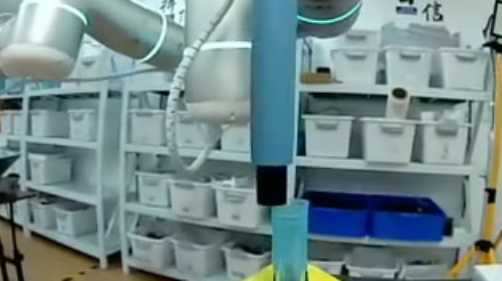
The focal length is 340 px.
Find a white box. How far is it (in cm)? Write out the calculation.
Pixel: (326, 133)
Endpoints: (306, 136), (349, 136)
Span in pixels = 349 - 306 = 43 px
Actual span ≈ 24.3 cm
Depth = focal length × actual span / span in pixels = 340 × 24.3 / 43 = 192.1 cm
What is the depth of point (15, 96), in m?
2.611
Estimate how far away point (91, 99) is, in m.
2.793
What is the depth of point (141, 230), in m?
2.321
